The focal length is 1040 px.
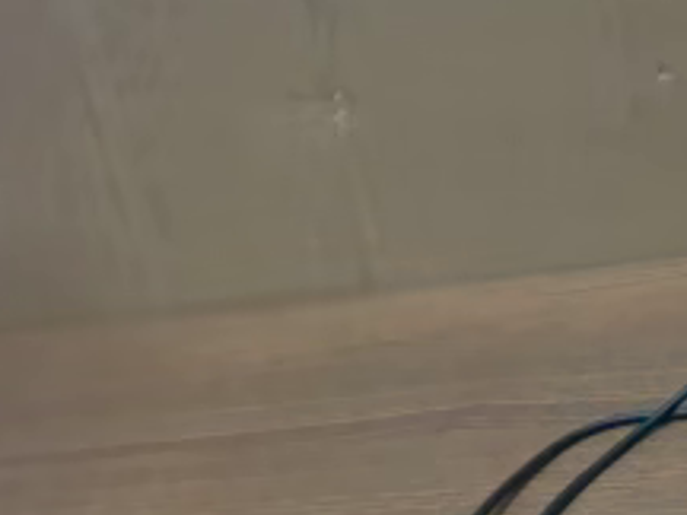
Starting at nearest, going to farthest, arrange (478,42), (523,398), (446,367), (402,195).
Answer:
(523,398) < (446,367) < (478,42) < (402,195)

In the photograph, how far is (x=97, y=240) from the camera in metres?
0.704

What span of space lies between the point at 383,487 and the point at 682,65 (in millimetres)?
290

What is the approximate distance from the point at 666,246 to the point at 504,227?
99mm

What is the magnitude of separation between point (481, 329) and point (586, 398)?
0.351 feet

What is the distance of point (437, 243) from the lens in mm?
641

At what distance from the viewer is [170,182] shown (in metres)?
0.675

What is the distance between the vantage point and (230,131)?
0.651 m

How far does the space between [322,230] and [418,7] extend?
5.96 inches

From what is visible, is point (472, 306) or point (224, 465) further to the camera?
point (472, 306)

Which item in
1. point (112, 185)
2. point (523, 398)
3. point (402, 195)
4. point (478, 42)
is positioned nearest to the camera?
point (523, 398)

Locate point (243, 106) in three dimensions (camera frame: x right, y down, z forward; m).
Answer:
(-0.055, -0.089, 0.642)

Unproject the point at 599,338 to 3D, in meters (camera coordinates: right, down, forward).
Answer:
(0.134, 0.042, 0.527)

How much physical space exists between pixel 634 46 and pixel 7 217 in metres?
0.407

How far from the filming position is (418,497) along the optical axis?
441mm

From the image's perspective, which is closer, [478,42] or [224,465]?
[224,465]

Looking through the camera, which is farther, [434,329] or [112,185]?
[112,185]

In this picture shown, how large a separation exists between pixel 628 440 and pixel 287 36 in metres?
0.315

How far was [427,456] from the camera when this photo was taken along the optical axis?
46.7cm

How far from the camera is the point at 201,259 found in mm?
689

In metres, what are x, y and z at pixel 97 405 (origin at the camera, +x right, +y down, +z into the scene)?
(-0.129, 0.081, 0.603)

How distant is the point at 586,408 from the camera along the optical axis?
46.8cm

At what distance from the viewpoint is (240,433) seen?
1.744ft
